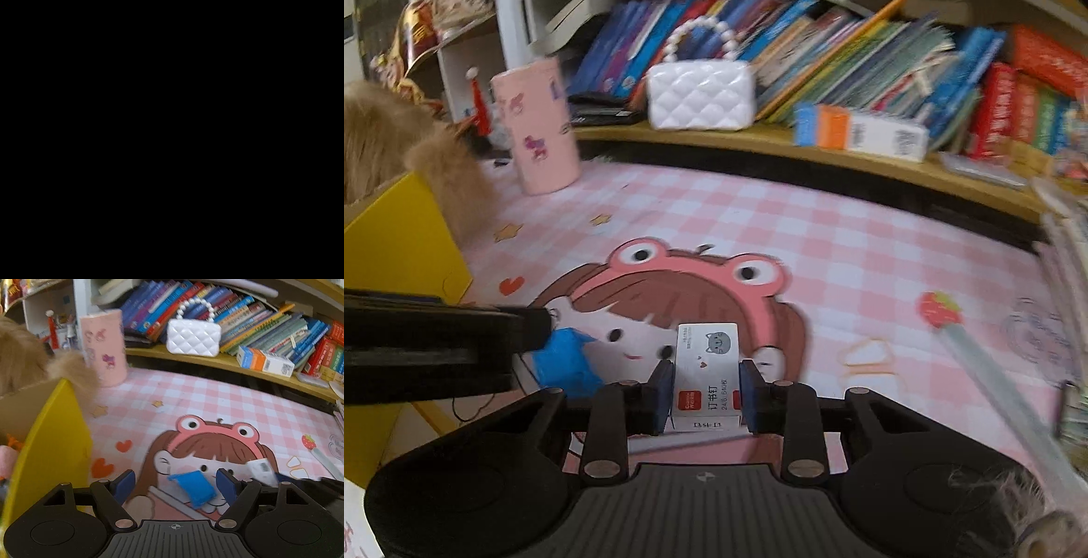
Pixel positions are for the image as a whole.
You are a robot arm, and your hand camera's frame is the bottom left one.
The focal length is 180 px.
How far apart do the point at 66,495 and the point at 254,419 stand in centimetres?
31.2

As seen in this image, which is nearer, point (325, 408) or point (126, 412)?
point (126, 412)

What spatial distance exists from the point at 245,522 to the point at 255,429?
0.256 meters

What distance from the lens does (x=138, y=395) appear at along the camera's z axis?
1.128 ft

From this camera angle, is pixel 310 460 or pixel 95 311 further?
pixel 95 311

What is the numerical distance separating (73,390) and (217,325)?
0.335m

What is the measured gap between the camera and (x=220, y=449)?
0.249m

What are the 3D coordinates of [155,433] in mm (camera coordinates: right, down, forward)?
(-25, 23, 270)

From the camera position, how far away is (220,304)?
13.93 inches

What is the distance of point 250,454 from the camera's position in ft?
0.795

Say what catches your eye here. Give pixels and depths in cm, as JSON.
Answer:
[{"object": "pink cylindrical holder", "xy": [104, 347], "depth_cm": 30.5}, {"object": "blue packet", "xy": [195, 487], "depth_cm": 17.9}, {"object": "orange-blue carton", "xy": [263, 360], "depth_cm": 35.8}, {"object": "yellow cardboard box", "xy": [51, 446], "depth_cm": 12.6}, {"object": "white quilted purse", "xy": [192, 337], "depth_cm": 37.3}]

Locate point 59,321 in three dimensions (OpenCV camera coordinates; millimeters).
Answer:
(-490, -431, 563)

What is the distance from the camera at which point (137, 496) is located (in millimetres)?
192

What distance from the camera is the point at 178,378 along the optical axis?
0.397 meters

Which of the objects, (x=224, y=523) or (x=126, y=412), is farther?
(x=126, y=412)

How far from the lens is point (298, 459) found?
0.233 m

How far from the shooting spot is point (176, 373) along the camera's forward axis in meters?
0.432

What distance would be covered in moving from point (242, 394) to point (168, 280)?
0.349 metres
